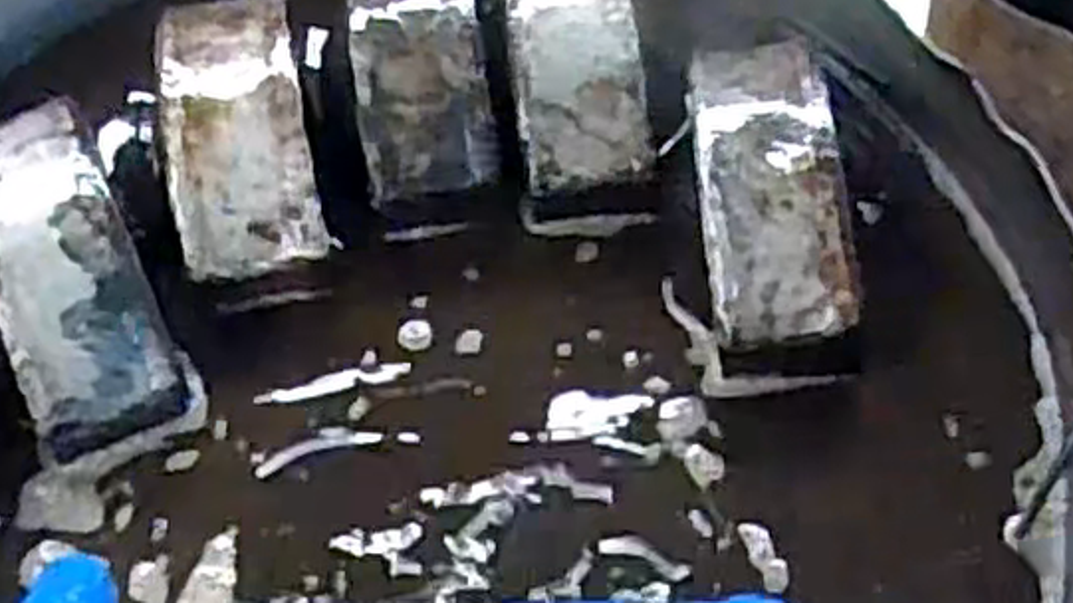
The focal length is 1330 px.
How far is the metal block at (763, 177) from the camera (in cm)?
58.5
